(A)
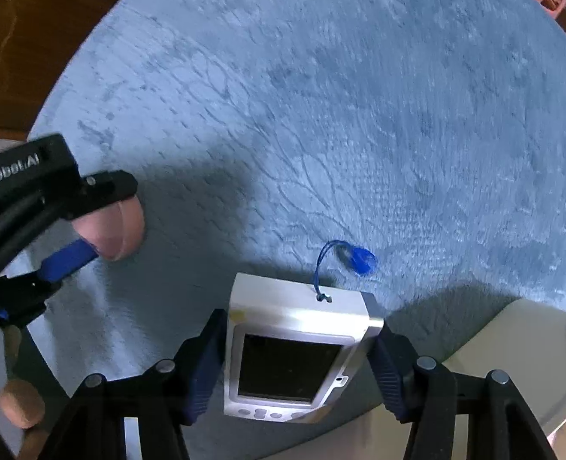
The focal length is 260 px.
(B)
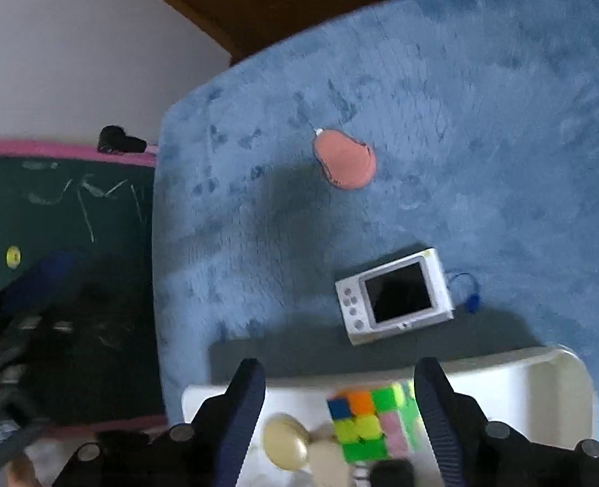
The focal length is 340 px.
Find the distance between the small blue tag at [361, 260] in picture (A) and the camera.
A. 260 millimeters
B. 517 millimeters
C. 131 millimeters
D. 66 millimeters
C.
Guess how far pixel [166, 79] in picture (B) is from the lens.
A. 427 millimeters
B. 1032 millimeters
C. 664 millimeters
B.
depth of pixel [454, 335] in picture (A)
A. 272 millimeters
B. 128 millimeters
B.
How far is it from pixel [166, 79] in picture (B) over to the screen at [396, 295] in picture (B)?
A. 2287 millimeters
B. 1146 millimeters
B.
